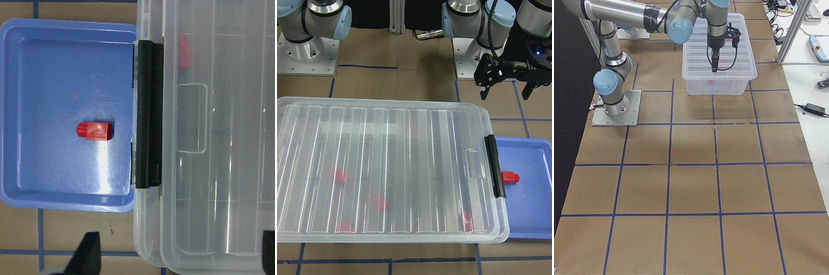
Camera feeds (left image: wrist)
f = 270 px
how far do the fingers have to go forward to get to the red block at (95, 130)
31.1 cm
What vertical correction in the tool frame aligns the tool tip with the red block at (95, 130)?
up: 3.8 cm
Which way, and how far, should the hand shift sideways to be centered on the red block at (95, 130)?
left: 13.1 cm
